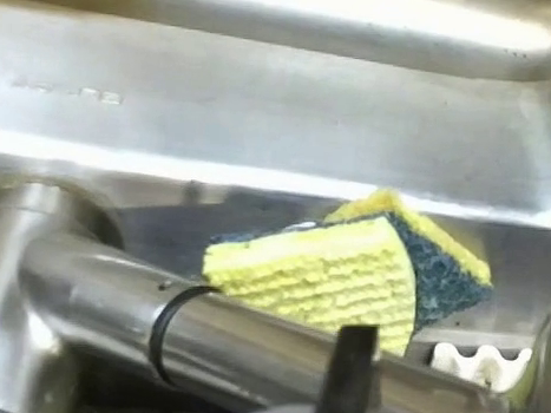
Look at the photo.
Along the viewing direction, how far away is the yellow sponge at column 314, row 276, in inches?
About 12 in
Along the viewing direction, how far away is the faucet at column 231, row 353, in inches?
About 9 in
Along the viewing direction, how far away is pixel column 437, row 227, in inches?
About 13 in
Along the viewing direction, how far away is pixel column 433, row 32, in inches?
About 16 in
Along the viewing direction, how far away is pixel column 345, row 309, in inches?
About 13 in
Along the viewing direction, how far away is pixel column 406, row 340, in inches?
About 13 in
